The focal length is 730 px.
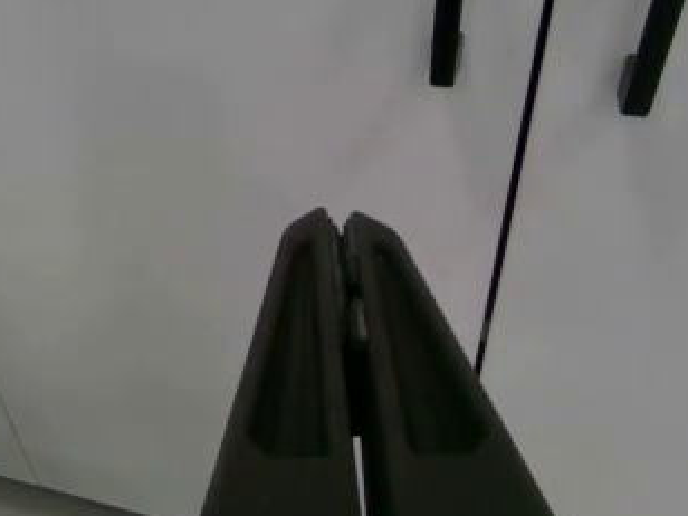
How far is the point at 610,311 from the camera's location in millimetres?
404

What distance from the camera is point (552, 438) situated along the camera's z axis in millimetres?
472

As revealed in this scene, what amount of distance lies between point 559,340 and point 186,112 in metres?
0.24

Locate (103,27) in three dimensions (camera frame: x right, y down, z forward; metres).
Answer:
(-0.124, -0.118, 0.365)

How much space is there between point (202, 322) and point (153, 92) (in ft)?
0.55

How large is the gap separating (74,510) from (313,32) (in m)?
0.64

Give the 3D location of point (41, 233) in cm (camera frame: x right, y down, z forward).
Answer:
(-20.2, -1.6, 47.0)

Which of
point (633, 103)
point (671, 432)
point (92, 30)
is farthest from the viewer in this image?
point (671, 432)

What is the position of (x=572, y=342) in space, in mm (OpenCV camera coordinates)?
(128, 49, 423)

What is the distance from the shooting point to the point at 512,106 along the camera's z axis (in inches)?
13.55

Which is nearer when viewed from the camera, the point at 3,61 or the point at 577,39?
the point at 577,39

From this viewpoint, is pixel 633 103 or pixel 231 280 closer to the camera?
pixel 633 103

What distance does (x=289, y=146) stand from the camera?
0.38 metres

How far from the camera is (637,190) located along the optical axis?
357 millimetres

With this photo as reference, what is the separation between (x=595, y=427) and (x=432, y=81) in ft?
0.83

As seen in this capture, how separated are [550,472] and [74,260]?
1.138 feet

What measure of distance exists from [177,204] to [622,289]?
251 millimetres

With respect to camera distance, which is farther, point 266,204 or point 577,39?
point 266,204

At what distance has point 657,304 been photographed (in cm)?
39.4

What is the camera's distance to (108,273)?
47.8 centimetres

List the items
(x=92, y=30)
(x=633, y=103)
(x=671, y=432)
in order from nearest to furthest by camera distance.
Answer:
(x=633, y=103) < (x=92, y=30) < (x=671, y=432)

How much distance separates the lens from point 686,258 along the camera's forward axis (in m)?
0.37

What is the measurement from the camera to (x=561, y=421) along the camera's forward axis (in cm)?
46.1
